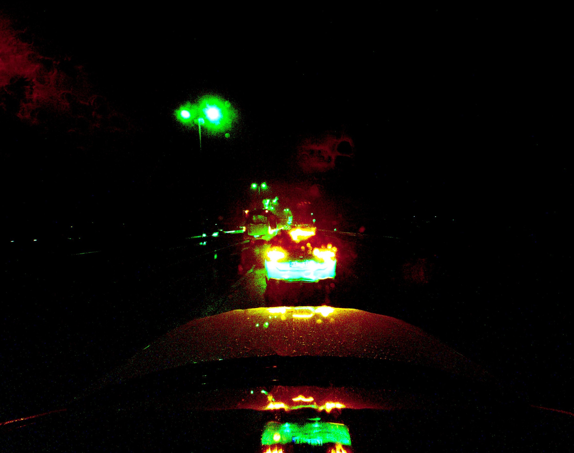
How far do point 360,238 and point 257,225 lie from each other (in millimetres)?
9855

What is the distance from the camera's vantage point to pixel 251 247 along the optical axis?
61.9 feet

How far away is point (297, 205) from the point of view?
16.1ft

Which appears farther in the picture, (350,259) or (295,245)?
(350,259)

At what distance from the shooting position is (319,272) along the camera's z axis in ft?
15.4

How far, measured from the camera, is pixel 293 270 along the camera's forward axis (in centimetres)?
475

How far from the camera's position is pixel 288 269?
15.6ft

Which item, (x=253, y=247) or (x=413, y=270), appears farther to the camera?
(x=253, y=247)

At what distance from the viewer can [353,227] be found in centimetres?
3545

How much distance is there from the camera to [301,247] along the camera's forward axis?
4.80 meters

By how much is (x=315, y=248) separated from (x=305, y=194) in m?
1.23

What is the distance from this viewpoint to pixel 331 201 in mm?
49207

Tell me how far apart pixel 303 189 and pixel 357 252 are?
8.26 meters

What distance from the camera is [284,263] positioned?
15.7 feet

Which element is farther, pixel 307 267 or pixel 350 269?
pixel 350 269

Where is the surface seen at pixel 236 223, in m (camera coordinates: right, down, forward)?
(-17.50, -0.57, 69.02)

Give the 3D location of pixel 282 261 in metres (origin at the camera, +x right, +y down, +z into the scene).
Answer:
(-0.19, 0.80, 4.80)

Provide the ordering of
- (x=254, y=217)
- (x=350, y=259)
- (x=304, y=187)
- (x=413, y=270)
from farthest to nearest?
(x=254, y=217) > (x=350, y=259) > (x=413, y=270) > (x=304, y=187)

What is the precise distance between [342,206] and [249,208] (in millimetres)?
23002

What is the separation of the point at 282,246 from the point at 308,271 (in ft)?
2.59

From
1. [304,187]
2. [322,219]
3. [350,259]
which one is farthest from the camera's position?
[322,219]

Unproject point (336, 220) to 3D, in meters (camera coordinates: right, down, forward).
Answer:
(10.25, -1.03, 47.95)

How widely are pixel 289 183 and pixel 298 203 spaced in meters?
0.49
